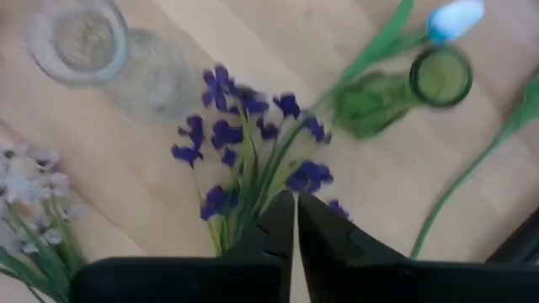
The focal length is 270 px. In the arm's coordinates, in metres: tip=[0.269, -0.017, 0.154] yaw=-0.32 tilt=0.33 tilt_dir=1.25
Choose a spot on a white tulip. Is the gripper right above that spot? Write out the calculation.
White tulip: pixel (451, 20)
Going straight down, the gripper lands at: (282, 167)
Error right in the image ≈ 0.152 m
Error up in the image ≈ 0.135 m
Image right, in the arm's axes = (cos(yaw), sin(yaw)) = (cos(-0.32), sin(-0.32)) = (0.949, -0.315)
Image up, in the arm's axes = (-sin(yaw), cos(yaw)) = (0.315, 0.949)
Move = error right × image right + error up × image up = 0.152 × (0.949, -0.315) + 0.135 × (0.315, 0.949) = (0.187, 0.080) m
Goal = tip + move = (0.269, -0.017) + (0.187, 0.080) = (0.456, 0.063) m
Distance to move = √(0.187² + 0.080²) = 0.203 m
Lined up (within 0.02 m)? 0.203 ≥ 0.02, so no
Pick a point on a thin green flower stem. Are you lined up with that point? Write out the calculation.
Thin green flower stem: pixel (427, 225)
Going straight down, the gripper lands at: (282, 167)
Error right in the image ≈ 0.152 m
Error up in the image ≈ -0.062 m
Image right, in the arm's axes = (cos(yaw), sin(yaw)) = (cos(-0.32), sin(-0.32)) = (0.949, -0.315)
Image up, in the arm's axes = (-sin(yaw), cos(yaw)) = (0.315, 0.949)
Move = error right × image right + error up × image up = 0.152 × (0.949, -0.315) + (-0.062) × (0.315, 0.949) = (0.125, -0.107) m
Goal = tip + move = (0.269, -0.017) + (0.125, -0.107) = (0.394, -0.124) m
Distance to move = √(0.125² + (-0.107)²) = 0.165 m
Lined up (within 0.02 m)? 0.165 ≥ 0.02, so no
